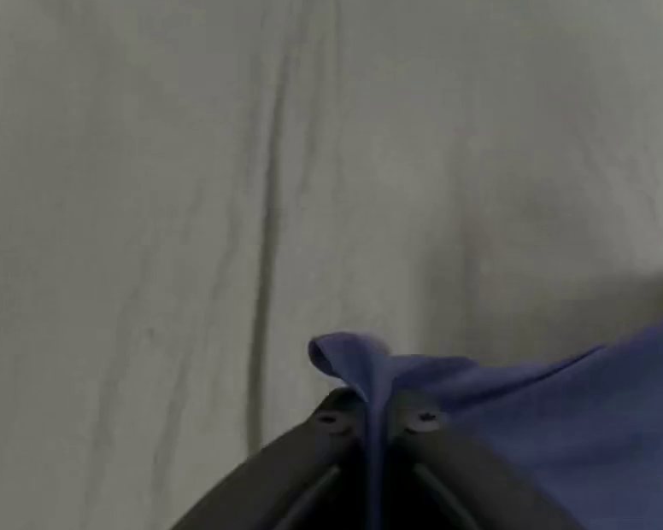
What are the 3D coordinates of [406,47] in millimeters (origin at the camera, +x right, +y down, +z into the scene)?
(33, -99, 204)

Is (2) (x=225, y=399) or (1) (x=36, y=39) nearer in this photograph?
(2) (x=225, y=399)

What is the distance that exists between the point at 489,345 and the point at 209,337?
0.098m

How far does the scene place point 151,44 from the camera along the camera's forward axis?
0.197m

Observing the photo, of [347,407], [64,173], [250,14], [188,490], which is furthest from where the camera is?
[250,14]

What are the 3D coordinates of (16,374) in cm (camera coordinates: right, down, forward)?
(-11.6, 4.4, 15.5)

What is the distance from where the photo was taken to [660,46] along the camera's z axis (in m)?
0.220

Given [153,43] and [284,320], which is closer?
[284,320]

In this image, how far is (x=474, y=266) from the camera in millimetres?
176

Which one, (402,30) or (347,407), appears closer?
(347,407)

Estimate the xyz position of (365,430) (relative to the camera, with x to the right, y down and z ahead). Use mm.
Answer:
(6, 34, 96)

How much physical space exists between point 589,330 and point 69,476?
19.8cm

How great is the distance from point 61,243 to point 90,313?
0.100 feet

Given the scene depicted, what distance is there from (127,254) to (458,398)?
13.0 centimetres

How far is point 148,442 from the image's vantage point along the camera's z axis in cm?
15.3

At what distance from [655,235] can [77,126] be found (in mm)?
257

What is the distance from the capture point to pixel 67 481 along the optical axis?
14.6 centimetres

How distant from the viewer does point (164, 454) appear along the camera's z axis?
0.152 meters

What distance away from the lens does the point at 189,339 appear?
164mm

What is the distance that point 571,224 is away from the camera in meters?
0.183

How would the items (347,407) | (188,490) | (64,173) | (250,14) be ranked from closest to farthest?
(347,407) → (188,490) → (64,173) → (250,14)

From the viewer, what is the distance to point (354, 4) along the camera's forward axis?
0.689 feet

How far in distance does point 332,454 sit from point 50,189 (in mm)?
157
